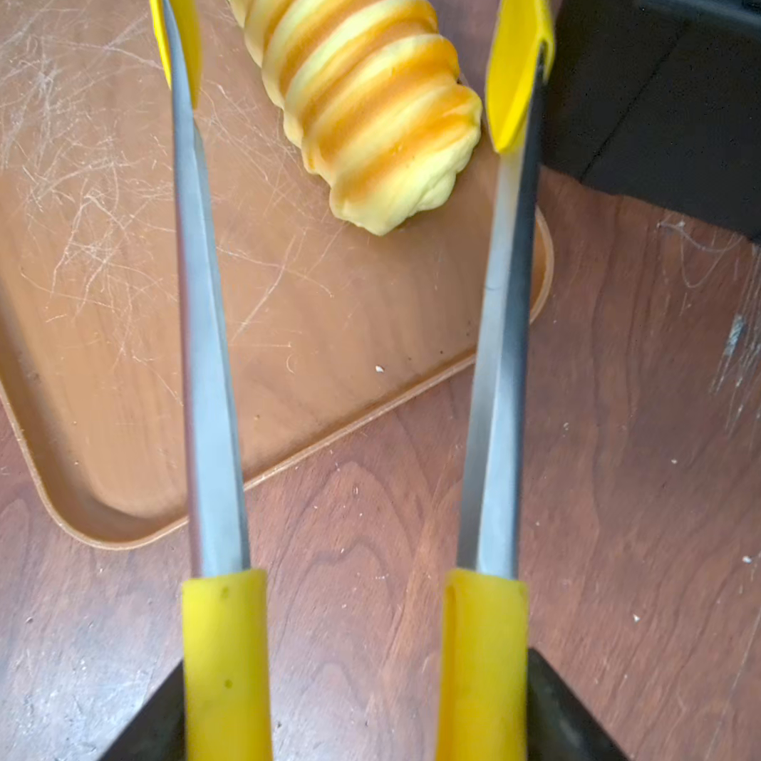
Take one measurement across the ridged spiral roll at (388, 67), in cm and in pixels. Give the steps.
True size ≈ 6.1 cm
Edge pixels: (284, 120), (446, 39)
Size in pixels = √((446 − 284)² + (120 − 39)²) = 181 px
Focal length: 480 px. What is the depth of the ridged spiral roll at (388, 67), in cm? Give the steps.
Distance = focal length × true size ÷ size in pixels = 480 × 6.1 ÷ 181 = 16.2 cm
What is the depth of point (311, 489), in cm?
19.5
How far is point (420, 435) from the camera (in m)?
0.19
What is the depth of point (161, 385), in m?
0.20
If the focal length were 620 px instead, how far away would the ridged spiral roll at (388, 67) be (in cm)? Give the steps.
Distance = focal length × true size ÷ size in pixels = 620 × 6.1 ÷ 181 = 20.9 cm
